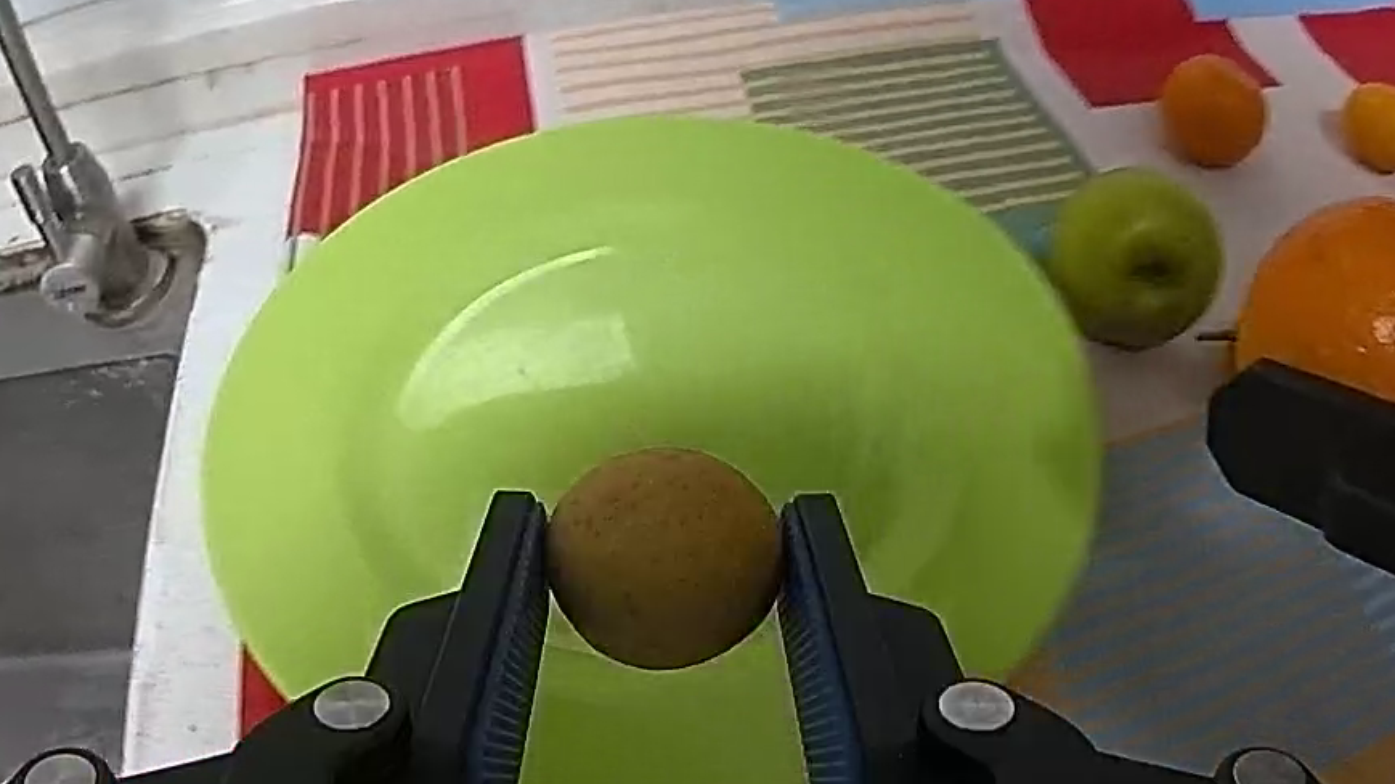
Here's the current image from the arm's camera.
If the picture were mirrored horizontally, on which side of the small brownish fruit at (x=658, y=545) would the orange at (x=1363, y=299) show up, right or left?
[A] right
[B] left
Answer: [B] left
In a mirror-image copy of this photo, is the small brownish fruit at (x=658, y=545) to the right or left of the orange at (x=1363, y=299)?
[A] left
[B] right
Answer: [B] right
